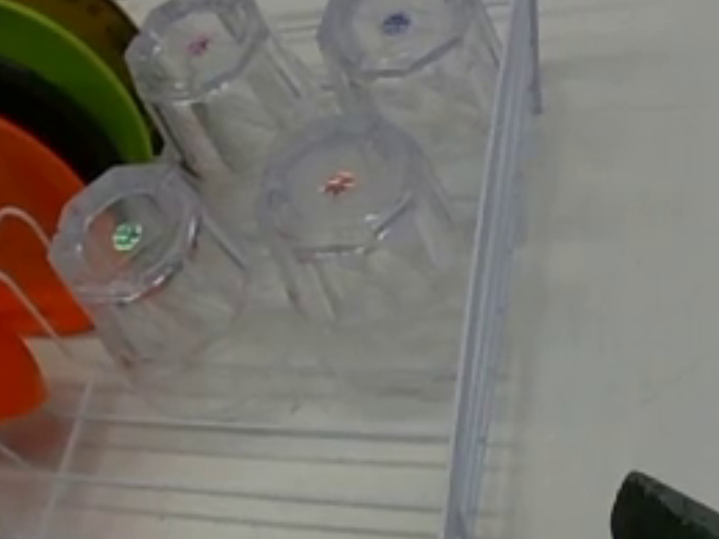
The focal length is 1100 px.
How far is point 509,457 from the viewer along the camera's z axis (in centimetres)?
44.7

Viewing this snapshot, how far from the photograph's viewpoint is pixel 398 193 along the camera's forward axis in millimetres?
399

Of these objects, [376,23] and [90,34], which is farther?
[90,34]

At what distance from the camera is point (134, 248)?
16.73 inches

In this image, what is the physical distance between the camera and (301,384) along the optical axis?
1.627ft

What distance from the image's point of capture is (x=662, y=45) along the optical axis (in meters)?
0.533

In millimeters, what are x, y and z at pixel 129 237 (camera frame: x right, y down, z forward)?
(-91, -12, 428)

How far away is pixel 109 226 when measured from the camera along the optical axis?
1.418 ft

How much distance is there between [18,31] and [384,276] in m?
0.211

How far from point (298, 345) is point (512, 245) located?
10.8 cm

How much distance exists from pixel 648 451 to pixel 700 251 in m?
0.093

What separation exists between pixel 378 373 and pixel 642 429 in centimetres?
11.7

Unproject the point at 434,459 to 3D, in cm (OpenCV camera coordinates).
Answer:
(3.1, 8.0, 45.7)

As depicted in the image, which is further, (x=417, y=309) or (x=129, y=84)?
(x=129, y=84)

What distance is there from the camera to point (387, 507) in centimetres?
45.1

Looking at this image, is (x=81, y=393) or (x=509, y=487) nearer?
(x=509, y=487)

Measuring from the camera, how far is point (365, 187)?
405 millimetres

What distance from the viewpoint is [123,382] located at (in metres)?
0.529

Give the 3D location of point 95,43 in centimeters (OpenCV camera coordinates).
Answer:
(-12.2, -10.4, 50.1)

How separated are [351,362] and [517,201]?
106 millimetres

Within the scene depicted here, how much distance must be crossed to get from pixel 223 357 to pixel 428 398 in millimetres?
106
